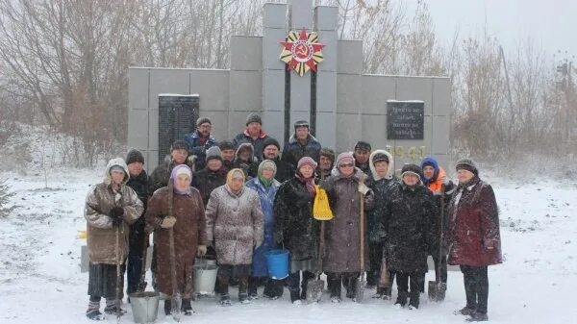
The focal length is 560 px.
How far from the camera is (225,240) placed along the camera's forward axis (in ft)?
18.2

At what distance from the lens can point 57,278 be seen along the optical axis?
6.65 metres

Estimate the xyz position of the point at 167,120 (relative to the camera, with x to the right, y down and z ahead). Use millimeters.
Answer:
(-1877, -643, 8680)

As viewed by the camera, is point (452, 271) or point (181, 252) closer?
point (181, 252)

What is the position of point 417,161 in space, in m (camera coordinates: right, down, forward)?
(2.15, -0.02, 9.29)

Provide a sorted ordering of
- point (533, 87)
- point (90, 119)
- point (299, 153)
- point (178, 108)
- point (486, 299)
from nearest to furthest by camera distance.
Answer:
point (486, 299), point (299, 153), point (178, 108), point (90, 119), point (533, 87)

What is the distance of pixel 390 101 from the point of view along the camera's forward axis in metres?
9.25

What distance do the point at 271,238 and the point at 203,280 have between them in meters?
0.86

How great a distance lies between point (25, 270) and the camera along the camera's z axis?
22.3 ft

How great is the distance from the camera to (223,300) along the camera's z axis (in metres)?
5.65

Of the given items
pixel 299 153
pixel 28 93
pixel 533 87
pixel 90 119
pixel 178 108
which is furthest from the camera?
pixel 533 87

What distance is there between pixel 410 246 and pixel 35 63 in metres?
18.6

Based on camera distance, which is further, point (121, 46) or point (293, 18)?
point (121, 46)

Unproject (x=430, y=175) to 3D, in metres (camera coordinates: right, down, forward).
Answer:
(1.56, 0.15, 6.13)

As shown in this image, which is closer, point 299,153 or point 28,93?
point 299,153

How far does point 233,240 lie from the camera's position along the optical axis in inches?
218

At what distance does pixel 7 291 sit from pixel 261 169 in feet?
9.69

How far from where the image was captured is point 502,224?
10617 millimetres

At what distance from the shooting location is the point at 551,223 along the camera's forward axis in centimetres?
1034

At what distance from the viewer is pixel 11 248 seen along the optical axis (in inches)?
302

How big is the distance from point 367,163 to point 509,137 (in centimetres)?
1797

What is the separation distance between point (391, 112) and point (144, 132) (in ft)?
13.2

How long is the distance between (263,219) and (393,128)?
4232mm
